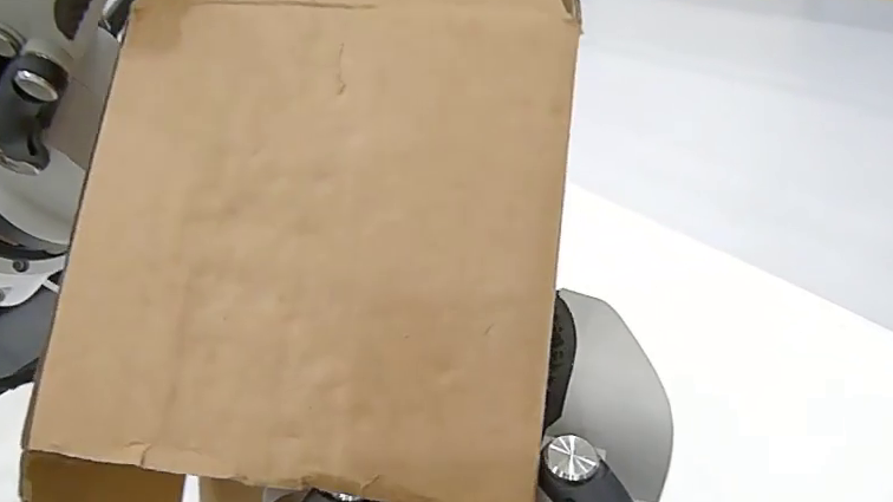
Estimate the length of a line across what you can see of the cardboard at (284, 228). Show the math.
Real size ≈ 8.8 cm
Edges: (82, 207), (555, 257)
Apparent size = sqrt((555 - 82)^2 + (257 - 207)^2) = 476 px
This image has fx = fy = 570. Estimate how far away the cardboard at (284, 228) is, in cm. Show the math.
Distance from the camera = focal length * real size / apparent size = 570 * 8.8 / 476 = 10.5 cm
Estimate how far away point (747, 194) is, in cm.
154.2
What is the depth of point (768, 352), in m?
0.338
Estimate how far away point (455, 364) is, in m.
0.096
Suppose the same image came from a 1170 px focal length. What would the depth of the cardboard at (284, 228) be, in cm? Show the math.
Distance from the camera = focal length * real size / apparent size = 1170 * 8.8 / 476 = 21.6 cm
